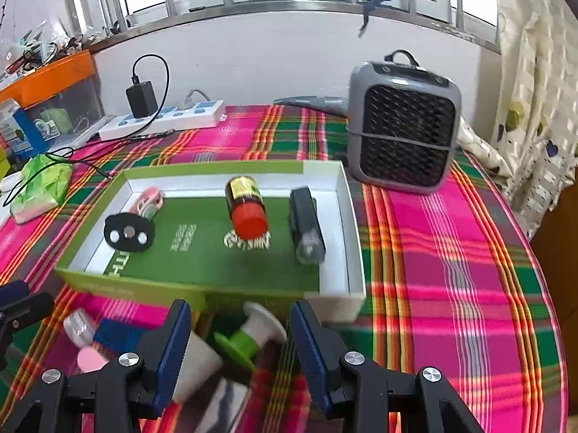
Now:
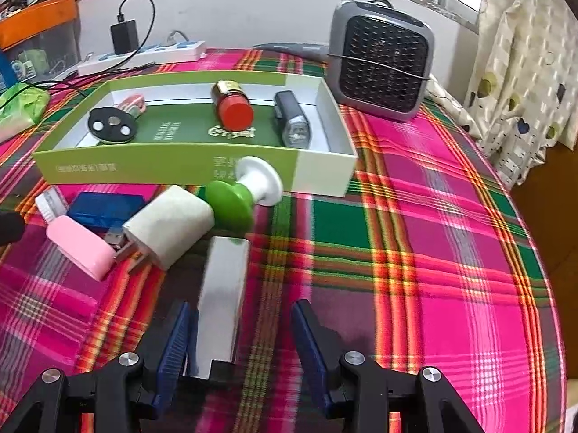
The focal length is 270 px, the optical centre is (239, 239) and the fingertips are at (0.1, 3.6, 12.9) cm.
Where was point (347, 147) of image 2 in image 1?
[359, 274]
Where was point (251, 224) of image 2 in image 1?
[255, 369]
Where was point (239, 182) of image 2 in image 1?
[245, 330]
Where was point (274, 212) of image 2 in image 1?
[281, 350]
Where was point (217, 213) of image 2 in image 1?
[224, 359]
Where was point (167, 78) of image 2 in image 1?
[183, 167]
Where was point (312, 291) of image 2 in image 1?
[307, 427]
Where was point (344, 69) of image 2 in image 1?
[364, 148]
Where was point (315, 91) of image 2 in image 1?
[334, 180]
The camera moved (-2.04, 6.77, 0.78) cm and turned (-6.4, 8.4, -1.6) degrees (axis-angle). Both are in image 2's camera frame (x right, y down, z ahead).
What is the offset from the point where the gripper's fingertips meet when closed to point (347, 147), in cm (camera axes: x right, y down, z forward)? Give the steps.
Same point in image 1: (359, 274)
Lens distortion: too large to triangulate
Depth by eye ~ 16.4 cm
Right of the camera ~ 7.3 cm
Down from the camera ~ -6.2 cm
Offset = (right, down, depth) - fingertips = (7.3, -6.2, 16.4) - (0.1, 3.6, 12.9) = (7.2, -9.8, 3.5) cm
Would closing now pinch that exact spot? no
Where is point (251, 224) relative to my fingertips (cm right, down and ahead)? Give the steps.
Same point in image 1: (255, 369)
Lens distortion: too large to triangulate
Depth by eye ~ 14.5 cm
Right of the camera = (x - centre x) * depth / focal length = (251 - 239) * 14.5 / 270 = 0.6 cm
Down from the camera = (y - centre y) * depth / focal length = (224 - 239) * 14.5 / 270 = -0.8 cm
Offset = (right, down, depth) - fingertips = (0.6, -0.8, 14.5) - (0.1, 3.6, 12.9) = (0.5, -4.4, 1.6) cm
Would closing now pinch that exact spot? no
